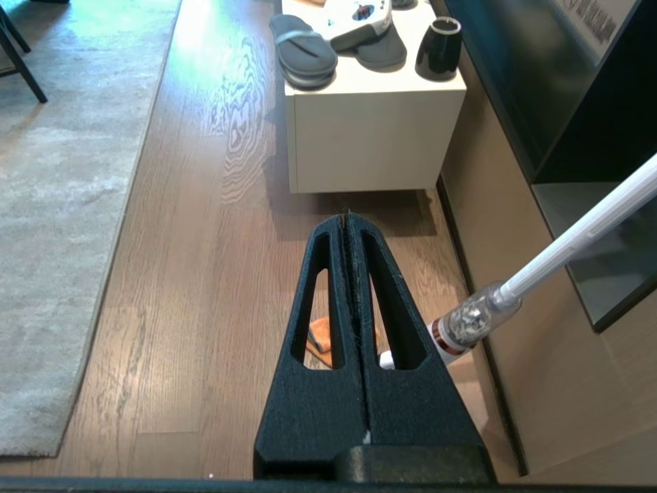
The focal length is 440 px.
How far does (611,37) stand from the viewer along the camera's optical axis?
2.027ft

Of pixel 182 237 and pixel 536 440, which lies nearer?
pixel 536 440

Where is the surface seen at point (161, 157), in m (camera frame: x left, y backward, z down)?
(0.524, -1.357, -0.279)

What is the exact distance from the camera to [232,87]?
5.210 feet

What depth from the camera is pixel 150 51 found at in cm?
170.3

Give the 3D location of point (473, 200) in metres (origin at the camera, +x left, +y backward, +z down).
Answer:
(-0.342, -1.060, -0.109)

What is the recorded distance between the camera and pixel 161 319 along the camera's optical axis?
3.394 ft

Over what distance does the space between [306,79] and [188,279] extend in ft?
1.850

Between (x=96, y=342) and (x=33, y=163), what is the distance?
68.7 centimetres

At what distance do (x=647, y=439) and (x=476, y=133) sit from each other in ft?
2.247

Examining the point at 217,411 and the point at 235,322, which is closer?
the point at 217,411

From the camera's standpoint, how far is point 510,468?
0.877 meters

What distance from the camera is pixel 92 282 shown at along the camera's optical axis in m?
1.078

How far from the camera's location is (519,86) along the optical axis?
0.838 metres

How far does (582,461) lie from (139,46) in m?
1.909

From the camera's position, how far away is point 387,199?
1.299 metres

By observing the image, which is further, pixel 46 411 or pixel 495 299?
pixel 46 411
